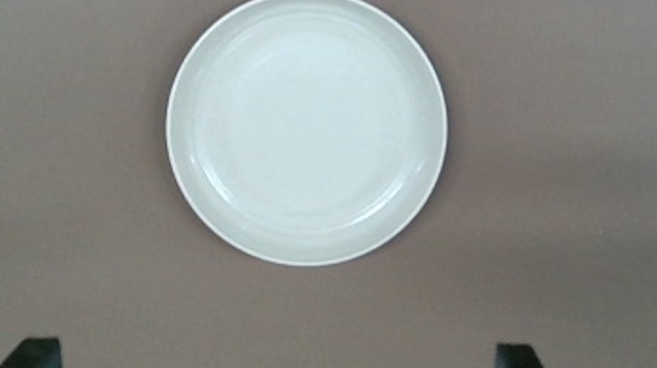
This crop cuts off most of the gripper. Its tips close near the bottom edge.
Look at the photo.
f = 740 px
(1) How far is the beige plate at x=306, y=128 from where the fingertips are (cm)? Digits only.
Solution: 37.6
